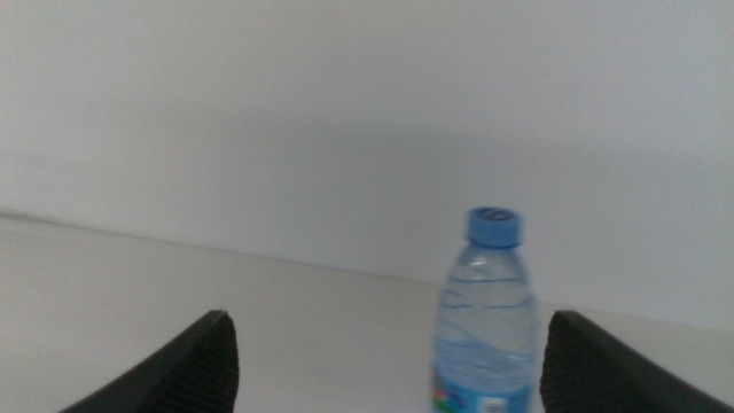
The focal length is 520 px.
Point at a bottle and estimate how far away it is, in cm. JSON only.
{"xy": [485, 339], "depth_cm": 32.0}
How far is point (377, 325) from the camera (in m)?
0.508
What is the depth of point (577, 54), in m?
0.450
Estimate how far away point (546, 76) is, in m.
0.462
